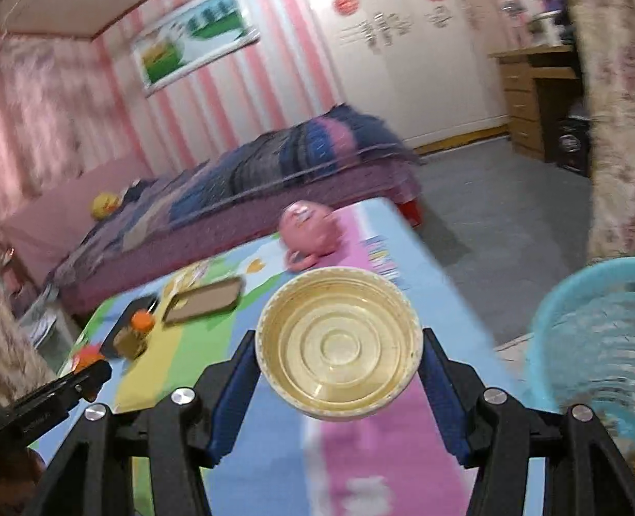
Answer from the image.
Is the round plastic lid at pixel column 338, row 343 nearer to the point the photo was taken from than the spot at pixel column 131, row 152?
yep
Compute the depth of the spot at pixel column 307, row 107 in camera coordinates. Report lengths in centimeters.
About 282.7cm from the camera.
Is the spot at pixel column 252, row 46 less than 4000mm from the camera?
yep
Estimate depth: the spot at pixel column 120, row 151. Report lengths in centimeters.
I'd say 282.0cm.
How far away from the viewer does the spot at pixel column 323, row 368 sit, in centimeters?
Looks like 11.0cm.
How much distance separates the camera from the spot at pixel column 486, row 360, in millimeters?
Depth: 226mm.
